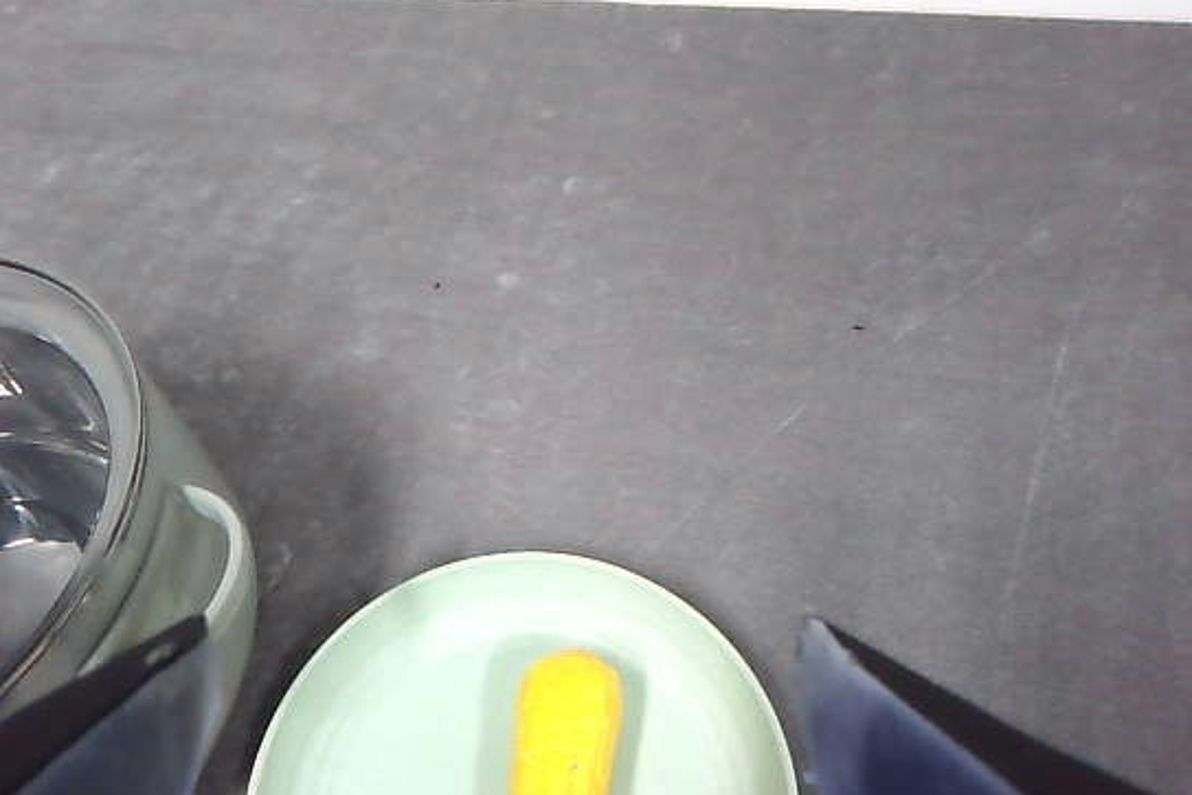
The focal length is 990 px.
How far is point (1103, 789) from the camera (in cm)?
8.8
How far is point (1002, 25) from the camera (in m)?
0.638
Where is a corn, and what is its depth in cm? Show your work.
Position in the image: (569, 695)
Edges: (513, 781), (609, 790)
Span in the image = √((609 - 513)² + (790 - 781)²) = 96 px
True span ≈ 3.5 cm
Distance = focal length · true span / span in the image = 990 · 3.5 / 96 = 36.1 cm
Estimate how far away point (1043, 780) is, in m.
0.089
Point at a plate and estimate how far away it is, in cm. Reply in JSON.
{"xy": [380, 780], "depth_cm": 38.9}
